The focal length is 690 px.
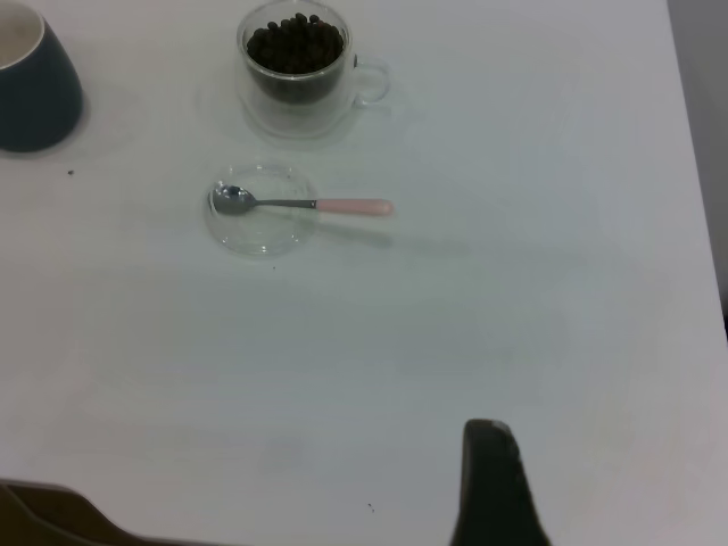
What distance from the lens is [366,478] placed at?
1.480ft

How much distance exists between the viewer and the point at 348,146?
576mm

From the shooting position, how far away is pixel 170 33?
62.3cm

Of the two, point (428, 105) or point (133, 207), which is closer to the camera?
point (133, 207)

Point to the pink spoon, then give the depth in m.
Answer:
[302,205], 0.544 m

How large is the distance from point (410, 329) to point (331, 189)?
135mm

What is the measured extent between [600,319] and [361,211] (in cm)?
19.6

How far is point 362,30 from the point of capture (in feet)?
2.09

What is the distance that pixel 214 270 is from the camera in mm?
516

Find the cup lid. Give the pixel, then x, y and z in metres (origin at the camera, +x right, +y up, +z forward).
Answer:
(263, 233), at (-0.073, 0.035, 0.533)

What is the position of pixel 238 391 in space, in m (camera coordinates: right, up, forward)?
(-0.082, -0.077, 0.474)

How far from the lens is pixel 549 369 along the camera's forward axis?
49.2 cm

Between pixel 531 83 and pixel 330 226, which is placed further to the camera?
pixel 531 83

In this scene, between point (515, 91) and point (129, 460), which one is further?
point (515, 91)

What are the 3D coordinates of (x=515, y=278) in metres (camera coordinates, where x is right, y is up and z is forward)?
(0.120, 0.001, 0.525)

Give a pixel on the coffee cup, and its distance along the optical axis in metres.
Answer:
(297, 63), 0.543 metres

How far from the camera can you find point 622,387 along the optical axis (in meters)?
0.49

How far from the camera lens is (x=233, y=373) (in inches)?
18.89

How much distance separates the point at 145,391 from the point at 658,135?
46.4 cm

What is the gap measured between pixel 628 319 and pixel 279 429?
26.6cm
